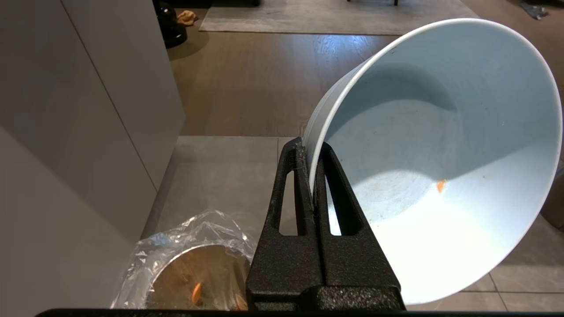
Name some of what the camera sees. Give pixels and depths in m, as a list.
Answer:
- bin (193,273): 0.555 m
- dish (435,175): 0.223 m

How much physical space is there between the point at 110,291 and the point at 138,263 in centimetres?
22.4

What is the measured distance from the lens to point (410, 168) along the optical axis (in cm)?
22.6

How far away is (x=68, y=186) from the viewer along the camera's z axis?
478mm

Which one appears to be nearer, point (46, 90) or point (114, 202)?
point (46, 90)

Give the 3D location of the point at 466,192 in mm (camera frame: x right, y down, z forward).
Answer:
(136, 21, 209)

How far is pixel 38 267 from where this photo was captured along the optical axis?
1.390 ft

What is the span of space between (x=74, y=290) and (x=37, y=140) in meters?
0.268

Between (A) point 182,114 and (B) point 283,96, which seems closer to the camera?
(A) point 182,114

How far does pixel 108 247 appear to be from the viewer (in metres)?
0.593

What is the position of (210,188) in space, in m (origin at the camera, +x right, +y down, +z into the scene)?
(-0.234, 0.083, 0.957)

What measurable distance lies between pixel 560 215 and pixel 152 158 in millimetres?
1209

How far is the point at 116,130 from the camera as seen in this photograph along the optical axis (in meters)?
0.609

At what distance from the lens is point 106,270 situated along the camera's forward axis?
0.588 m

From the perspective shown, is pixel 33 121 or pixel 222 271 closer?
pixel 33 121

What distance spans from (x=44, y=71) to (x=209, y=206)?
570 millimetres

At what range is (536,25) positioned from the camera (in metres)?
1.931

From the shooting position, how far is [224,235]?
53.5 centimetres
